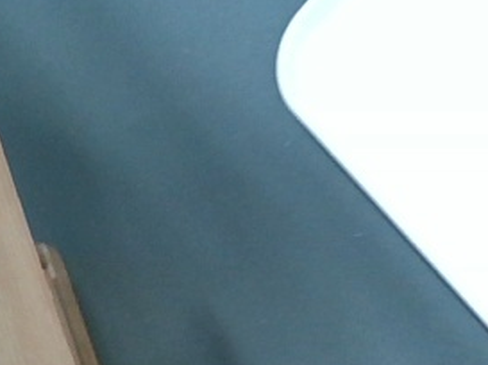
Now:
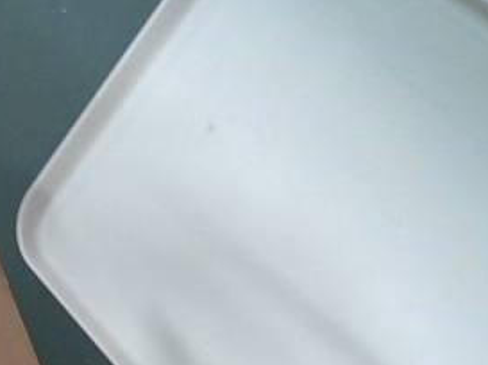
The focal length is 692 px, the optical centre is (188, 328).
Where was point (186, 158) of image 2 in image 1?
out of view
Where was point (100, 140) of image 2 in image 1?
out of view
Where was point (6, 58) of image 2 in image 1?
out of view
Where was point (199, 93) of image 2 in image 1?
out of view
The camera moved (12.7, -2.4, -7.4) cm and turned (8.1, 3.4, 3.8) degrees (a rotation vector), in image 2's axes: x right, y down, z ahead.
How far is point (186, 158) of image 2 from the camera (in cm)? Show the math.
Match in image 1: out of view, so can't triangulate
Depth by eye ≈ 39.8 cm
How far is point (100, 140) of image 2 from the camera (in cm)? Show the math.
Match in image 1: out of view, so can't triangulate
Depth by eye ≈ 42.3 cm
